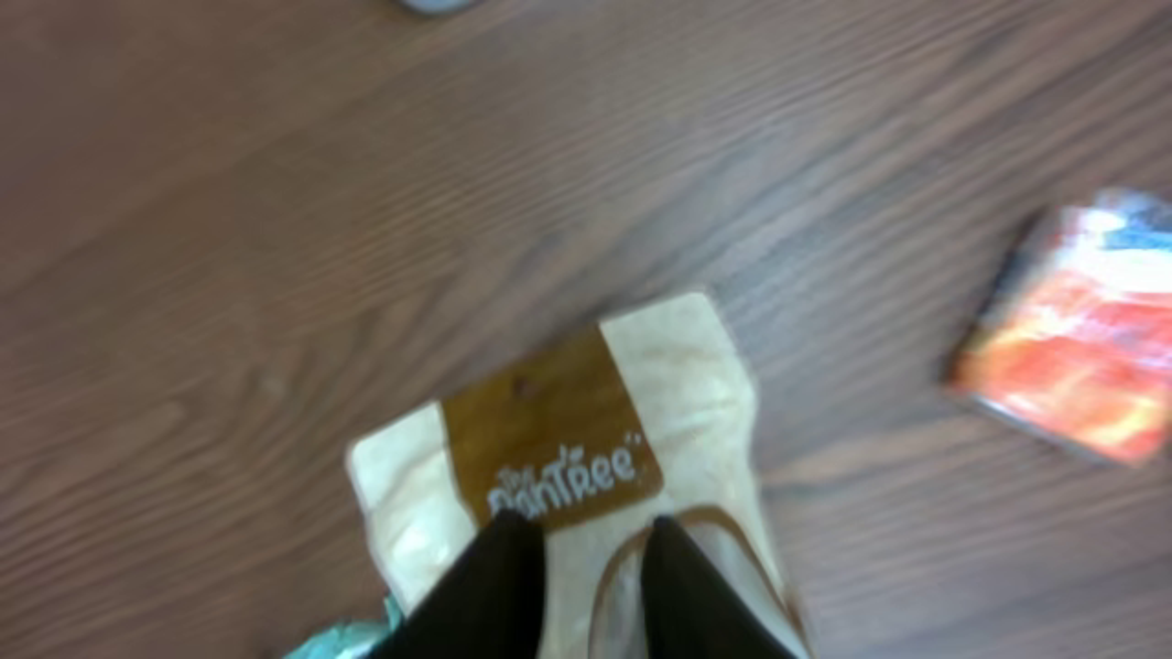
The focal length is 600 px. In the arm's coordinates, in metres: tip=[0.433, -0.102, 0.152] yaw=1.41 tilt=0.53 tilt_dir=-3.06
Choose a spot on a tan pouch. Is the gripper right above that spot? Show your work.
Tan pouch: at (586, 431)
Going straight down, the gripper lands at: (629, 449)
Gap right in the image ≈ -0.015 m
Gap up in the image ≈ 0.005 m
Image right, in the arm's axes = (cos(yaw), sin(yaw)) = (cos(1.41), sin(1.41)) = (0.160, 0.987)
Image up, in the arm's axes = (-sin(yaw), cos(yaw)) = (-0.987, 0.160)
Move = gap right × image right + gap up × image up = -0.015 × (0.160, 0.987) + 0.005 × (-0.987, 0.160) = (-0.007, -0.014) m
Goal = tip + move = (0.433, -0.102) + (-0.007, -0.014) = (0.426, -0.116) m
Distance to move = √((-0.007)² + (-0.014)²) = 0.016 m
Lined up (within 0.02 m)? 0.016 < 0.02, so yes
